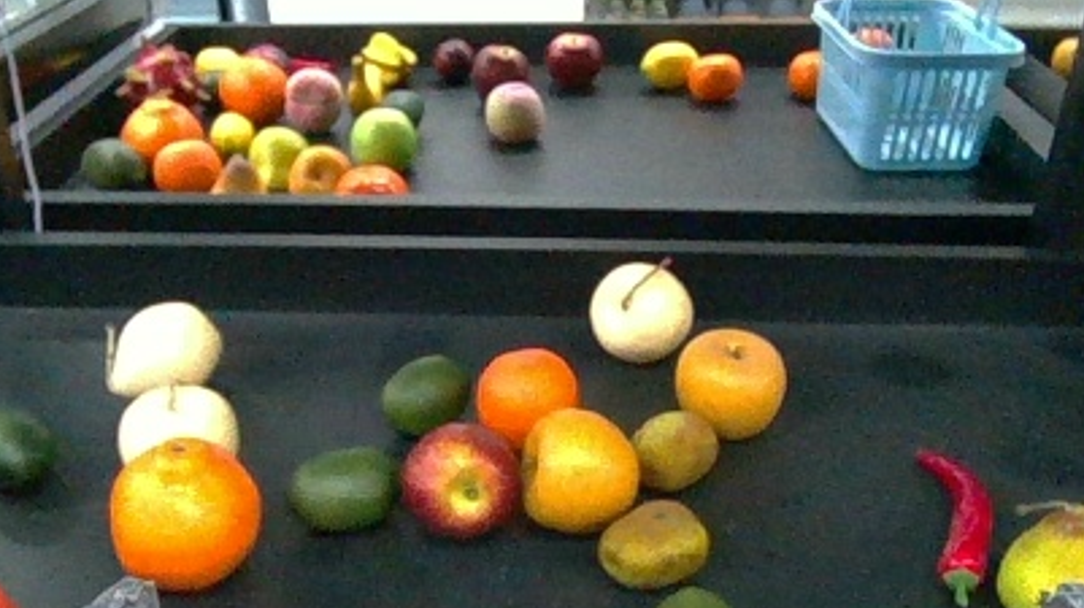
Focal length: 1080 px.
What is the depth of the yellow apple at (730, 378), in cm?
86.8
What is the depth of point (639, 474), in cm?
81.0
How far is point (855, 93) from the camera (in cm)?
139.2
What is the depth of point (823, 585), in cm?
71.8
